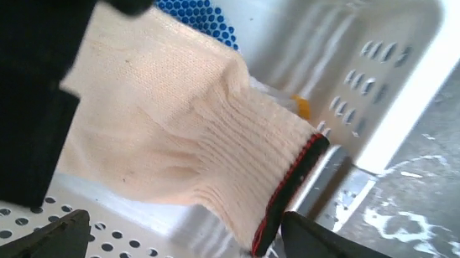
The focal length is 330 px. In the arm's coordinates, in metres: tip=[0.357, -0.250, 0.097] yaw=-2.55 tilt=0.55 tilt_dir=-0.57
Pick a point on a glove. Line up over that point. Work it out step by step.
Glove: at (173, 127)
Spot straight below the gripper: (198, 194)
Gap right in the image ≈ -0.013 m
Gap up in the image ≈ 0.035 m
Image right, in the arm's axes = (cos(yaw), sin(yaw)) = (cos(-2.55), sin(-2.55)) = (-0.830, -0.558)
Image up, in the arm's axes = (-sin(yaw), cos(yaw)) = (0.558, -0.830)
Move = gap right × image right + gap up × image up = -0.013 × (-0.830, -0.558) + 0.035 × (0.558, -0.830) = (0.030, -0.022) m
New position = tip + move = (0.357, -0.250) + (0.030, -0.022) = (0.387, -0.272) m
Distance to move = √(0.030² + (-0.022)²) = 0.037 m
Lined up before the move (within 0.02 m)? 0.037 ≥ 0.02, so no
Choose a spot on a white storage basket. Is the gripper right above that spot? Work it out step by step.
White storage basket: at (363, 43)
Spot straight below the gripper: (198, 194)
Gap right in the image ≈ 0.078 m
Gap up in the image ≈ 0.074 m
Image right, in the arm's axes = (cos(yaw), sin(yaw)) = (cos(-2.55), sin(-2.55)) = (-0.830, -0.558)
Image up, in the arm's axes = (-sin(yaw), cos(yaw)) = (0.558, -0.830)
Move = gap right × image right + gap up × image up = 0.078 × (-0.830, -0.558) + 0.074 × (0.558, -0.830) = (-0.023, -0.105) m
New position = tip + move = (0.357, -0.250) + (-0.023, -0.105) = (0.334, -0.355) m
Distance to move = √((-0.023)² + (-0.105)²) = 0.107 m
Lined up (within 0.02 m)? 0.107 ≥ 0.02, so no
